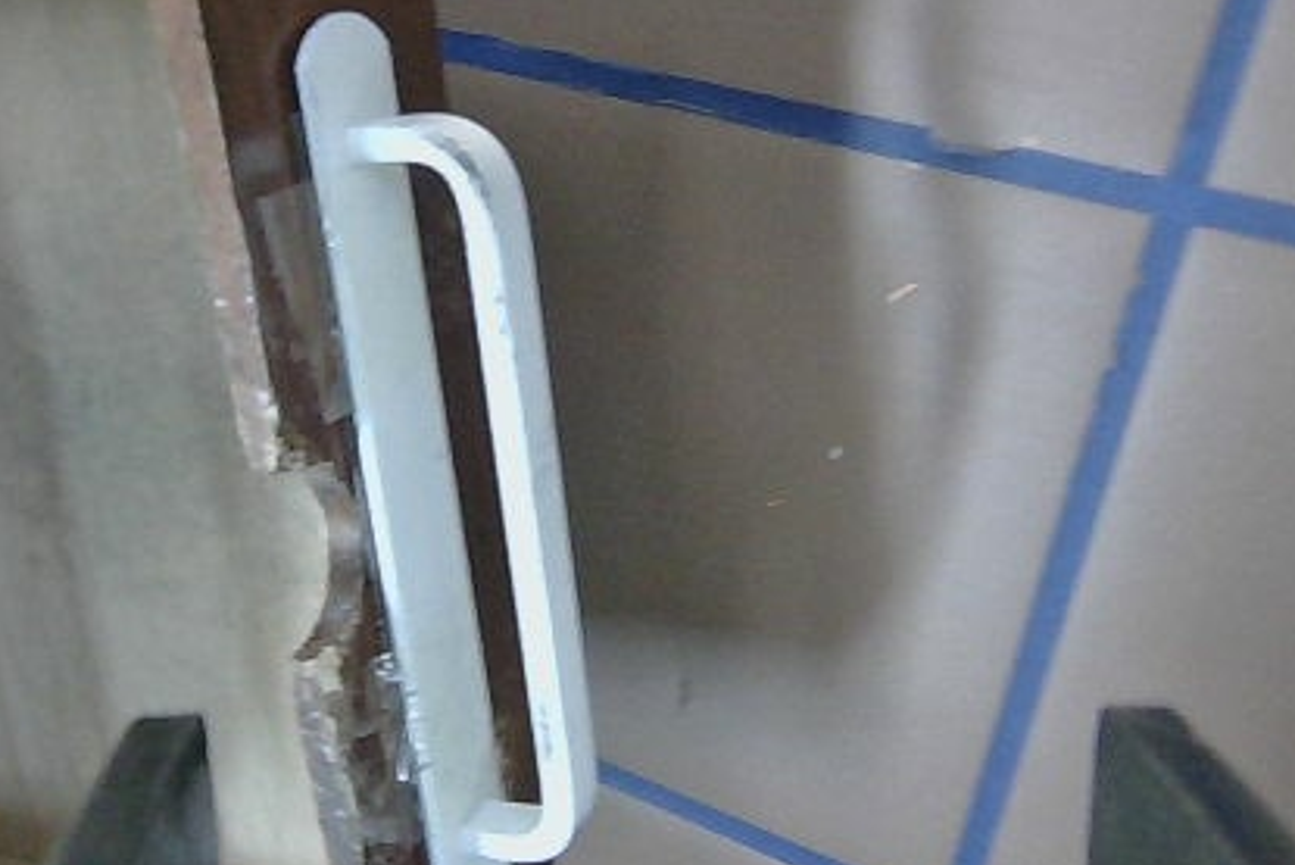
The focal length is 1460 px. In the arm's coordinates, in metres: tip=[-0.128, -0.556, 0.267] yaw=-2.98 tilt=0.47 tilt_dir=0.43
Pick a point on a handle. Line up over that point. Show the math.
Handle: at (363, 135)
Where the gripper would land: (1039, 234)
Error right in the picture ~ -0.103 m
Error up in the picture ~ 0.043 m
Picture right, in the arm's axes = (cos(yaw), sin(yaw)) = (cos(-2.98), sin(-2.98)) = (-0.987, -0.161)
Picture up, in the arm's axes = (-sin(yaw), cos(yaw)) = (0.161, -0.987)
Move = error right * picture right + error up * picture up = -0.103 * (-0.987, -0.161) + 0.043 * (0.161, -0.987) = (0.109, -0.026) m
Goal = tip + move = (-0.128, -0.556) + (0.109, -0.026) = (-0.019, -0.582) m
Distance to move = sqrt(0.109**2 + (-0.026)**2) = 0.112 m
Lined up before the move (within 0.02 m)? 0.112 >= 0.02, so no
